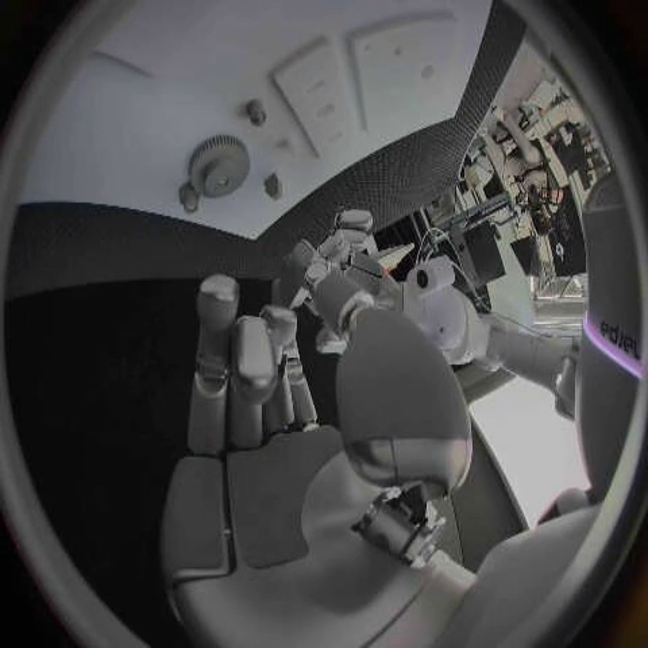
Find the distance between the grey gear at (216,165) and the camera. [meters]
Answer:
Estimated at 0.124 m.
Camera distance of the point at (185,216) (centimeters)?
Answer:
Maybe 17.1 cm.
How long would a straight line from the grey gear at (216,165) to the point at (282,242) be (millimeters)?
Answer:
roughly 273 mm
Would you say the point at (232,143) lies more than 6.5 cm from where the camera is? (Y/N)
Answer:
Y
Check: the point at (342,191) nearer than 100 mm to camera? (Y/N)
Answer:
N
